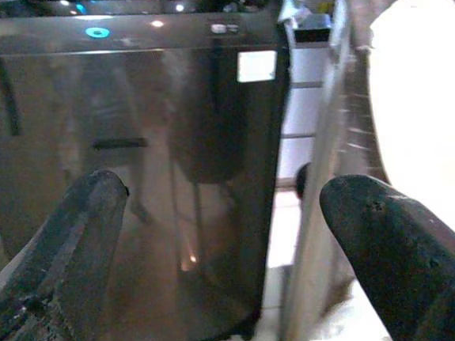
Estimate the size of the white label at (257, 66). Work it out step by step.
Actual size ≈ 6.1 cm
Edges: (238, 66), (275, 66)
Apparent size = 275 - 238 = 37 px
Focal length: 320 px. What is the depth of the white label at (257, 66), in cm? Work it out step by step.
Depth = focal length · actual size / apparent size = 320 · 6.1 / 37 = 52.8 cm
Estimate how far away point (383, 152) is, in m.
0.255
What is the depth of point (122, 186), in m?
0.100
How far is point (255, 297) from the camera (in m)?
0.802
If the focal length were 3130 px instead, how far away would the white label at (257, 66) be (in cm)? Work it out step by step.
Depth = focal length · actual size / apparent size = 3130 · 6.1 / 37 = 516.0 cm
